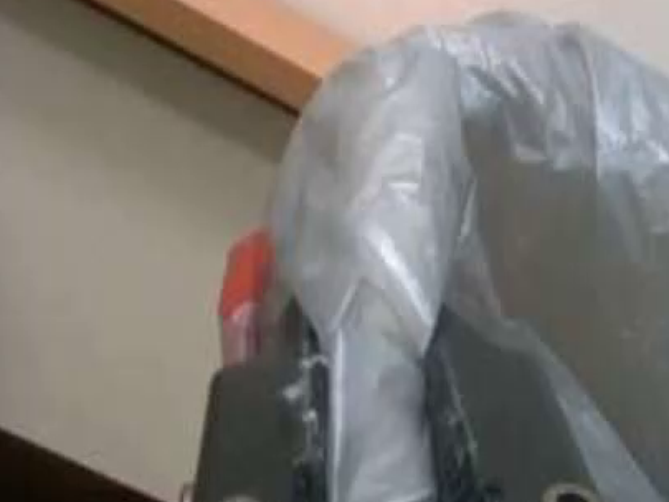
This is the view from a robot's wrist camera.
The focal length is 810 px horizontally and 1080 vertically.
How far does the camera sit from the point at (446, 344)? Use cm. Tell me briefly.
I'd estimate 13.0 cm.
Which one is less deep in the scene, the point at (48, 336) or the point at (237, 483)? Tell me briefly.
The point at (237, 483) is nearer.
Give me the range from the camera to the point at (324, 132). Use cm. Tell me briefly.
16.6 cm or so.
